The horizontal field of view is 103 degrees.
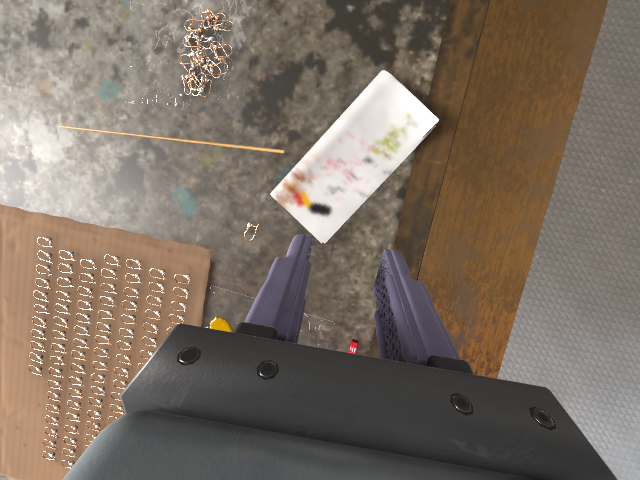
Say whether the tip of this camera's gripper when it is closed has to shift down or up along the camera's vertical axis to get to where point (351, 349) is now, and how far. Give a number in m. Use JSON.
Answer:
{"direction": "down", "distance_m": 0.085}

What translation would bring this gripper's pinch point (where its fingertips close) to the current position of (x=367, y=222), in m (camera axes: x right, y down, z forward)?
(0.028, -0.029, 0.074)

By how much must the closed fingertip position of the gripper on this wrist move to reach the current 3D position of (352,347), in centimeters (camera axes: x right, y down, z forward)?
(1.5, 8.3, 7.9)

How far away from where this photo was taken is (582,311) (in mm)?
1006

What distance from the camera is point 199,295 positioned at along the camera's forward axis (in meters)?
0.24

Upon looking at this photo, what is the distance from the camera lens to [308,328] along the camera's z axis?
0.24 meters

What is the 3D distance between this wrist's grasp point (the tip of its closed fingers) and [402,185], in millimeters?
107

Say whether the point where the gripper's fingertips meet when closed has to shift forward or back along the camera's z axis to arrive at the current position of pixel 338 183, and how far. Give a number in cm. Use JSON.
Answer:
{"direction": "forward", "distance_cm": 7.1}

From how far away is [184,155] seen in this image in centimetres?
23.3

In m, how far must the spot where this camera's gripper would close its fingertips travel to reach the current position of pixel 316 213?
0.09

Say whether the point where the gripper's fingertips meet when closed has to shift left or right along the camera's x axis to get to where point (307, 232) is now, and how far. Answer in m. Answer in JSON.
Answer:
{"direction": "left", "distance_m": 0.025}

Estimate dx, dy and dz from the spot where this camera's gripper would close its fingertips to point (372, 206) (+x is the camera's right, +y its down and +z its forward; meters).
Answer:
(0.032, -0.043, 0.072)

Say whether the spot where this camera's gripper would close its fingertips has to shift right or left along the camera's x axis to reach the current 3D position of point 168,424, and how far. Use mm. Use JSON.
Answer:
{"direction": "left", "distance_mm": 41}

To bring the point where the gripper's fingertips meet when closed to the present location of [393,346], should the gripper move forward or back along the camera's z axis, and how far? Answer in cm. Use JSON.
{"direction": "back", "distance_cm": 5.0}

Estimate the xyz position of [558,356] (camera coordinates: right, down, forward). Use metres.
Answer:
(0.954, 0.466, 1.029)

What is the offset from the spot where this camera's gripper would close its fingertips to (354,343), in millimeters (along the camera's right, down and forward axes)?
(17, 79, 79)

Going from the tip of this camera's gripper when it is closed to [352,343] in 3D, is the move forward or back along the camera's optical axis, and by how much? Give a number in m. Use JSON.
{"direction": "forward", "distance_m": 0.080}
